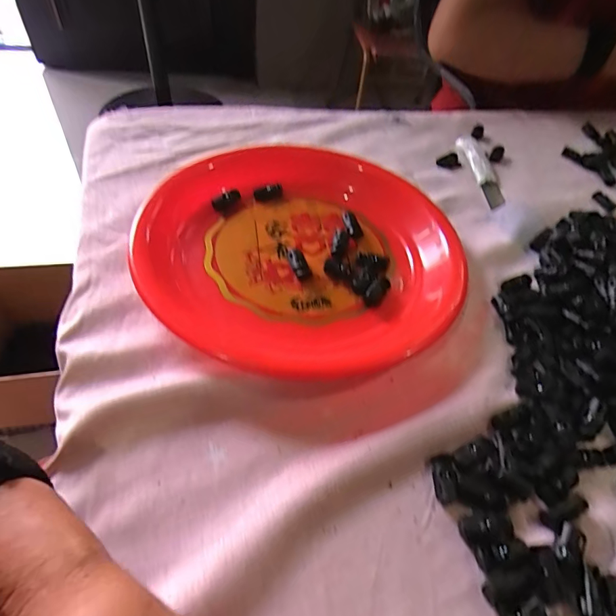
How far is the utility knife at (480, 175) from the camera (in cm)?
47.2
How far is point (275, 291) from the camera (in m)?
0.336
